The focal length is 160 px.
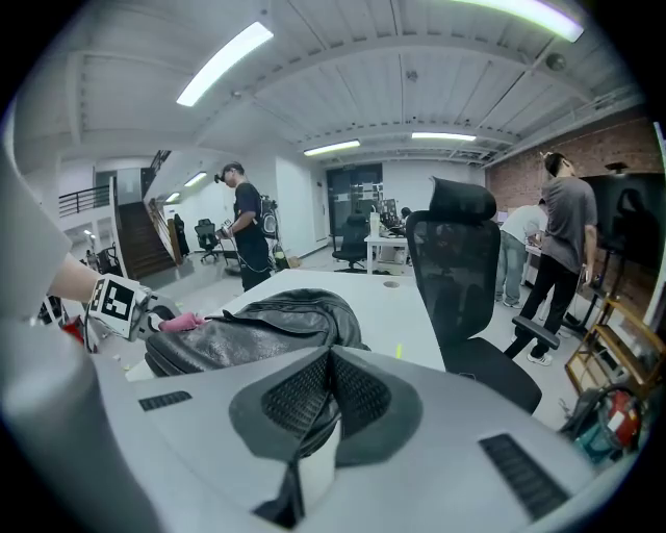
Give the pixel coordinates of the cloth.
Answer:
[179, 323]

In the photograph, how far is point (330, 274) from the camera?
670 mm

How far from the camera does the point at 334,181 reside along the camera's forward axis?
4.410 metres

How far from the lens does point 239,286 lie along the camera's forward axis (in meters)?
2.522

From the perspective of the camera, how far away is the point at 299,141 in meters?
2.942

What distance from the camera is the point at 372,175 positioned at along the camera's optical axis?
13.196 feet

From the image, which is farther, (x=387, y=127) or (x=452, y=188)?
(x=387, y=127)

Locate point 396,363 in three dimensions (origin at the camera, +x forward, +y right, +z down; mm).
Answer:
(77, 36, 53)

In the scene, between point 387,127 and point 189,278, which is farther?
point 189,278

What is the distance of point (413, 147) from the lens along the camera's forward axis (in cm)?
287.8

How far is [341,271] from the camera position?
9.043 feet

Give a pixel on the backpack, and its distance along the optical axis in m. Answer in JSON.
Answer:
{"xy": [249, 329], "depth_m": 0.205}

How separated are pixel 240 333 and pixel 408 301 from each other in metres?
0.422

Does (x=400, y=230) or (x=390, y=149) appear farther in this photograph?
(x=390, y=149)

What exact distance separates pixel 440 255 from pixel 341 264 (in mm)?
2786

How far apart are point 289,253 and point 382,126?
3.334 metres

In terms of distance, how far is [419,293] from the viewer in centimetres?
46.8

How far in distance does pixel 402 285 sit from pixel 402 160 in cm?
465.6

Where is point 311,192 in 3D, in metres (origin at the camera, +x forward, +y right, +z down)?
(4.005, -0.558, -2.103)
